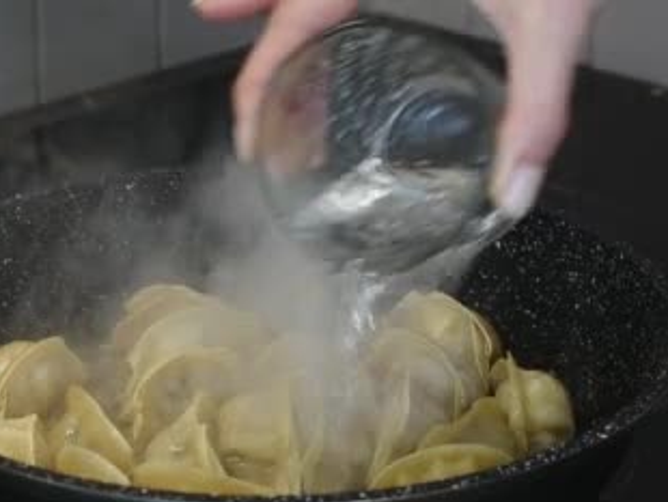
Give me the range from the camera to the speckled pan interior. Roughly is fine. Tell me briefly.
About 35in.
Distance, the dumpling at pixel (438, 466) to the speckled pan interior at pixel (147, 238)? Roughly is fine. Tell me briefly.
About 7in.
